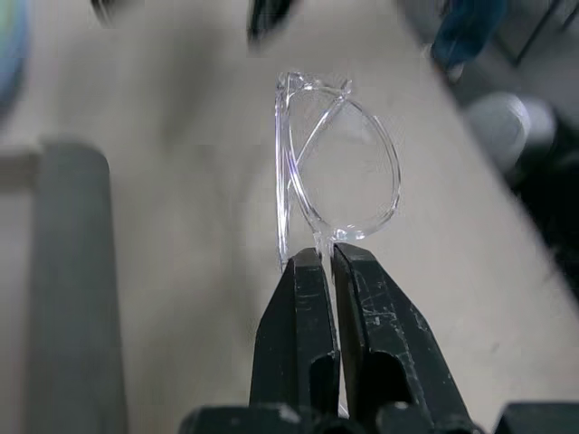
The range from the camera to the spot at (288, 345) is 64 millimetres.
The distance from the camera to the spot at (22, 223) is 142 millimetres.
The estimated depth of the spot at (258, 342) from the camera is 65 millimetres.
